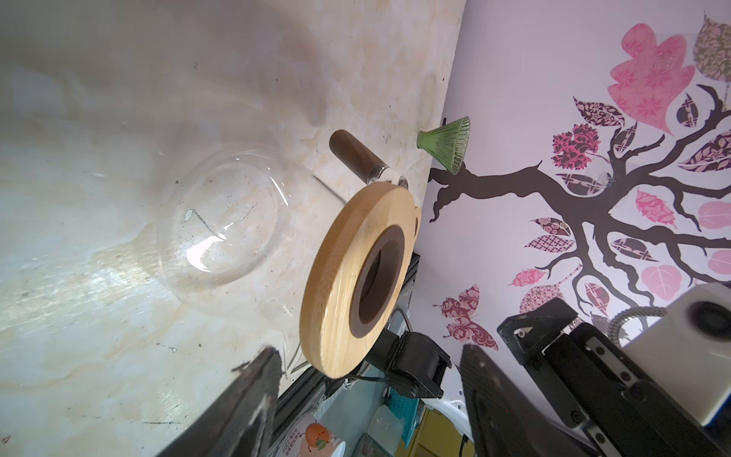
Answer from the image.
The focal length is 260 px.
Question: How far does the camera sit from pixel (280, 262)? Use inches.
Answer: It's roughly 9.7 in from the lens.

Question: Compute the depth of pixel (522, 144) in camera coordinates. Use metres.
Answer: Approximately 0.571 m.

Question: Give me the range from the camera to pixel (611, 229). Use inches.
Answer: 20.6 in, roughly.

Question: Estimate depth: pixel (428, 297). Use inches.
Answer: Somewhere near 29.9 in.

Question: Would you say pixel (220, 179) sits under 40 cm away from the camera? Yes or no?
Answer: yes

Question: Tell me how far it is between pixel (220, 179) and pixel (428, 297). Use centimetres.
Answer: It's about 69.2 cm.

